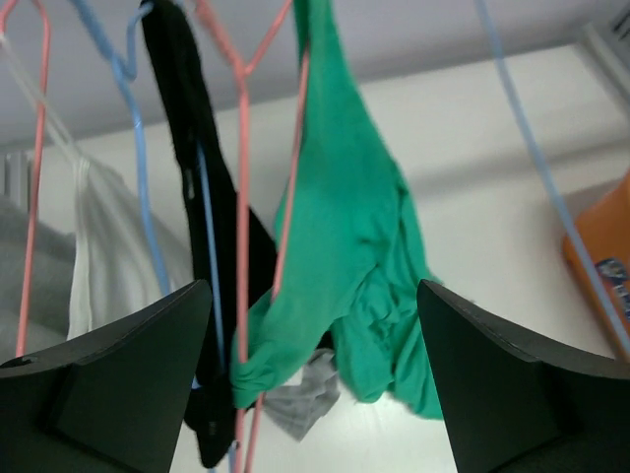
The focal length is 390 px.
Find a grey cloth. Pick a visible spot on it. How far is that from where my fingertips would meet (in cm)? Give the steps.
Where the fingertips would meet: at (312, 287), depth ≈ 14.9 cm
Grey cloth: at (293, 406), depth ≈ 47.3 cm
Ahead = object depth - fingertip depth = 47.3 - 14.9 = 32.4 cm
Right of the fingertips ≈ -2.7 cm
Down from the fingertips ≈ 18.4 cm
Straight-line distance = sqrt(ahead^2 + right^2 + down^2) = sqrt(32.4^2 + (-2.7)^2 + 18.4^2) = 37.4 cm
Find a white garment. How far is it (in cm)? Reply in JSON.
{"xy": [114, 280], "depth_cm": 37.2}
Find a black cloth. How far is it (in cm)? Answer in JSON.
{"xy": [211, 414], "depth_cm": 18.8}
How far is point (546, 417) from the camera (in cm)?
6.6
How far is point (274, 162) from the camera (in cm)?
62.5
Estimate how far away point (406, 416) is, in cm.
49.6
